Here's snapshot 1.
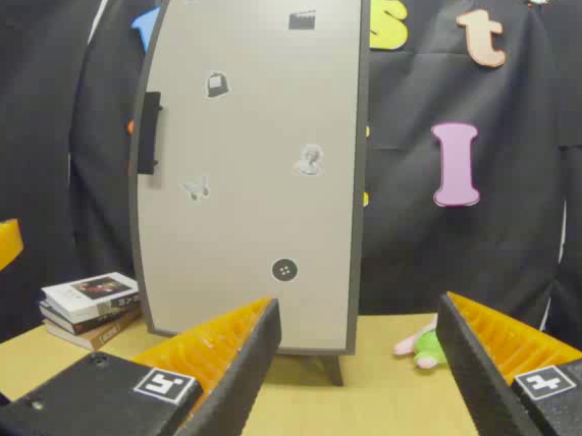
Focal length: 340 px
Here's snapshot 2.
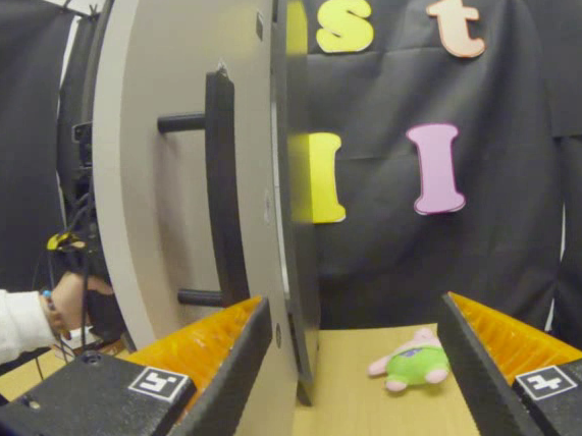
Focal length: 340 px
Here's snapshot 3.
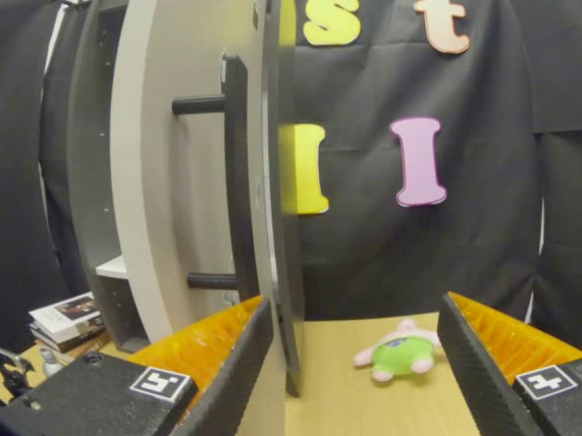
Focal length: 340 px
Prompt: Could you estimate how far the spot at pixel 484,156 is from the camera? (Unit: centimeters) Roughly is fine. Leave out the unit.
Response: 83

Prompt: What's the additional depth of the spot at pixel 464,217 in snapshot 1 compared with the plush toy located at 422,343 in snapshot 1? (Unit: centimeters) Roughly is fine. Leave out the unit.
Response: 34

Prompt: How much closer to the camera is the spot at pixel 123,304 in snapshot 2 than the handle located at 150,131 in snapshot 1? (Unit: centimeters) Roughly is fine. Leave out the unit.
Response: 33

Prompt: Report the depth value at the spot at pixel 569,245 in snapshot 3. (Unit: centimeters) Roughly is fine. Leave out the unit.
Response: 71

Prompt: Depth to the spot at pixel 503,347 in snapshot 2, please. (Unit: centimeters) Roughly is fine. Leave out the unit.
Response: 9

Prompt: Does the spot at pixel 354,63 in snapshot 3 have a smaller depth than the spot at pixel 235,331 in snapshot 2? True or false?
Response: false

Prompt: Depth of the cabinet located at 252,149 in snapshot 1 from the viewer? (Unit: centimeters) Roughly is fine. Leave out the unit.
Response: 49

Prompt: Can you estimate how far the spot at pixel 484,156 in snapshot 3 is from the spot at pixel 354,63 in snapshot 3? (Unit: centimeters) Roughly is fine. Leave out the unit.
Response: 52

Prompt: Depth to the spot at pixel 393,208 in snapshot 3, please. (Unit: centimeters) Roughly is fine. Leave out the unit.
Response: 93

